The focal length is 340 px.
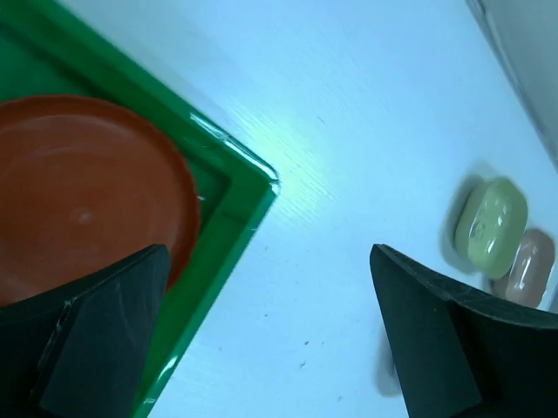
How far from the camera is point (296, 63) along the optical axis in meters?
0.336

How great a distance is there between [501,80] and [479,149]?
0.112 m

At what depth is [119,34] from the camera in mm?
260

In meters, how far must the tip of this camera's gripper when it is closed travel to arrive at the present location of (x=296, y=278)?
0.229

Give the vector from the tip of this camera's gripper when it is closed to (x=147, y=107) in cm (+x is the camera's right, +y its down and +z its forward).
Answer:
(-8.9, -9.1, 9.0)

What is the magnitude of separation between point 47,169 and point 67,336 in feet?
0.689

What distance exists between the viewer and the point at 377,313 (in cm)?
44.2

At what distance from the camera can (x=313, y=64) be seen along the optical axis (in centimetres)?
34.5

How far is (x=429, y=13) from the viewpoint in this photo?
41.6cm

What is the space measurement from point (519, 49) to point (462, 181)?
23.2 cm

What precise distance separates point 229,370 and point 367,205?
0.238m

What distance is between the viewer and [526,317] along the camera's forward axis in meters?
0.069

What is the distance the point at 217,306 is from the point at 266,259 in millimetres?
66

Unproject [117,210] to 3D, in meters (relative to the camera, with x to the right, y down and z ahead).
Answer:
(-0.131, -0.003, 0.270)

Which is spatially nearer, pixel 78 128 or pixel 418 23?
pixel 78 128

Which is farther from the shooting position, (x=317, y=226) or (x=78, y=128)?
(x=317, y=226)

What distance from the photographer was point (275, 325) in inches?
14.45

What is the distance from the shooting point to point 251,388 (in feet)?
1.193

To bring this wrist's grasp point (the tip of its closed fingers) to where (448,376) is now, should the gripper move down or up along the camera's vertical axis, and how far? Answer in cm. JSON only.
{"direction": "down", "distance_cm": 2.4}

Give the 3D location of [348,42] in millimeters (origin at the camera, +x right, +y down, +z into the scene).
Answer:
(72, -184, 362)

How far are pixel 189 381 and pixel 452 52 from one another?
50.3cm

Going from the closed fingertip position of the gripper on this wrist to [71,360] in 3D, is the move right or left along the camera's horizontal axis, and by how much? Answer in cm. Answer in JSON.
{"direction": "left", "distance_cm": 4.5}

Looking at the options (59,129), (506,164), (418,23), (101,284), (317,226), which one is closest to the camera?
(101,284)

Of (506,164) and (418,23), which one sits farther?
(506,164)

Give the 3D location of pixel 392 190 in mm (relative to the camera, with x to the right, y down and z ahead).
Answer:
(138, -29, 424)

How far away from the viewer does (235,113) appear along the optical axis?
31.3cm

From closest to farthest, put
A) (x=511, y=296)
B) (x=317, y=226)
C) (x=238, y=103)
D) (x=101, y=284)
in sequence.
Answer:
1. (x=101, y=284)
2. (x=238, y=103)
3. (x=317, y=226)
4. (x=511, y=296)
